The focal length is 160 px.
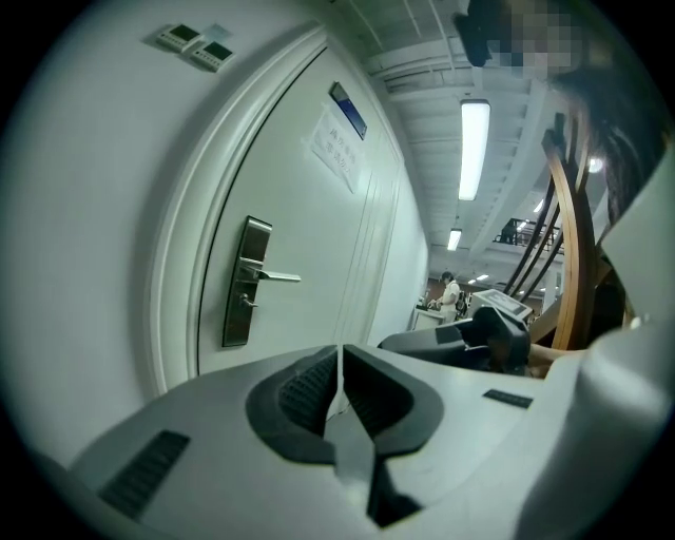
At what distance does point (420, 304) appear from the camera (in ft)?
9.982

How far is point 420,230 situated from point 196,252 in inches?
99.97

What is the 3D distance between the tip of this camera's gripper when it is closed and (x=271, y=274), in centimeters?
39.3

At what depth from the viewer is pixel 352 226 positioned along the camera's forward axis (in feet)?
2.538

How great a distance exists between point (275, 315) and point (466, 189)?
1.887 meters

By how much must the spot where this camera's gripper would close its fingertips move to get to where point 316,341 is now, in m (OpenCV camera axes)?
(-0.103, 0.270, 0.565)

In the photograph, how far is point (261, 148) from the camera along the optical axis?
13.90 inches

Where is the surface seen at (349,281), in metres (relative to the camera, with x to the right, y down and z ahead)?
(0.060, 0.061, 0.823)

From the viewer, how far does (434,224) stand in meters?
2.687

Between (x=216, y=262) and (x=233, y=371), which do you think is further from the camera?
(x=216, y=262)

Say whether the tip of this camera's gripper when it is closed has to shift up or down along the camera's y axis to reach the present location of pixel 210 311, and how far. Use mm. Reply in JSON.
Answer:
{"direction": "down", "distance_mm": 51}

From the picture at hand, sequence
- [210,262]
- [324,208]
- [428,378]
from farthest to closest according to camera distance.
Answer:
[324,208] → [210,262] → [428,378]

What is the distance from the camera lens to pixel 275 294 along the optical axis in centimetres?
48.0

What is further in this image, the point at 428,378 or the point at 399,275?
the point at 399,275

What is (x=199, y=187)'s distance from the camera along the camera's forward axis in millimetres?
253

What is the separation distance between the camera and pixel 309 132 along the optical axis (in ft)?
1.526

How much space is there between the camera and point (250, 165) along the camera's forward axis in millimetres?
344

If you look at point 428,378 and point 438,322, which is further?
point 438,322

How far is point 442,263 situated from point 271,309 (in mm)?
4617

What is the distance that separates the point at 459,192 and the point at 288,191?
1722 millimetres

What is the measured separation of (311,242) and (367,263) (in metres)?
0.484

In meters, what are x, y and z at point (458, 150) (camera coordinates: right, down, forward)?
(1.162, -1.154, 1.103)

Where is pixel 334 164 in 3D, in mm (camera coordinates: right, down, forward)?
(-13, -443, 597)

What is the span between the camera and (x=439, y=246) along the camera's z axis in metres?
3.548

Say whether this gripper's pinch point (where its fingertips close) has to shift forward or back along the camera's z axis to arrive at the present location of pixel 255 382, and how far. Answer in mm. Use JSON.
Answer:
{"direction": "back", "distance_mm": 51}

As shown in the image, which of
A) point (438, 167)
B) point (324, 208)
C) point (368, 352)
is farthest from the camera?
point (438, 167)

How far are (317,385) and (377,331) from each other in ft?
4.270
